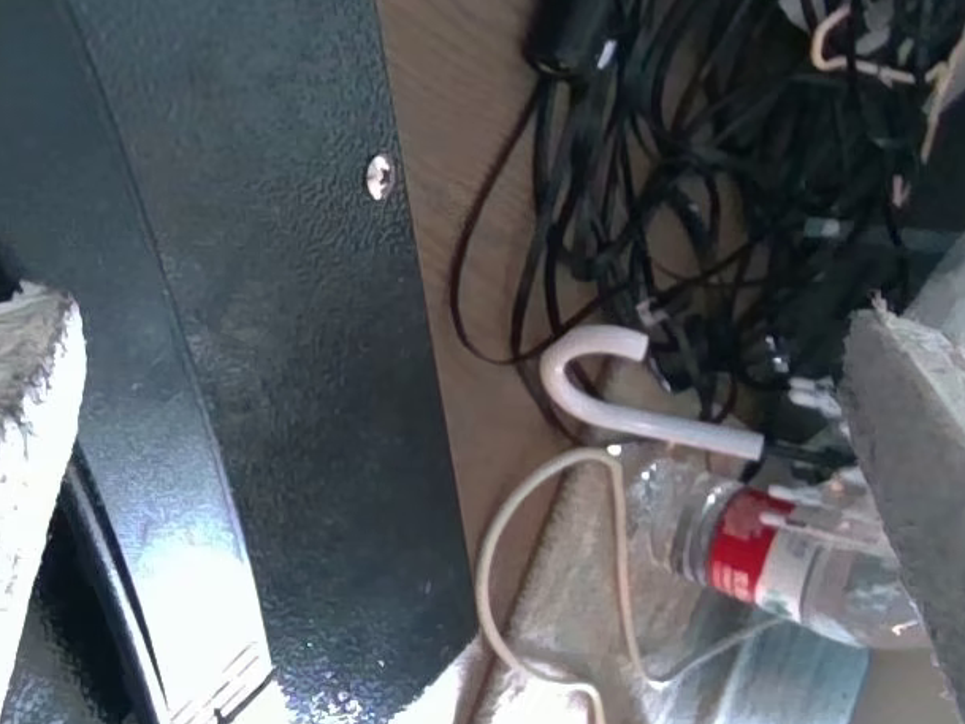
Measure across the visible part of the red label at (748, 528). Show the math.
Real size ≈ 6.0 cm
Opposite edges: (726, 592), (762, 491)
Size in pixels = √((762 − 726)² + (592 − 491)²) = 107 px
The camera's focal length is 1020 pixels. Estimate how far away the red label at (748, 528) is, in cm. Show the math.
Distance = focal length × real size / size in pixels = 1020 × 6.0 / 107 = 57.2 cm
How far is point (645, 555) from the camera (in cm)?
63.7
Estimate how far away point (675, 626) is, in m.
0.703
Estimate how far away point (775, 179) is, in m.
0.580
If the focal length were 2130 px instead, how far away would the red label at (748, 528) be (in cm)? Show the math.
Distance = focal length × real size / size in pixels = 2130 × 6.0 / 107 = 119.4 cm
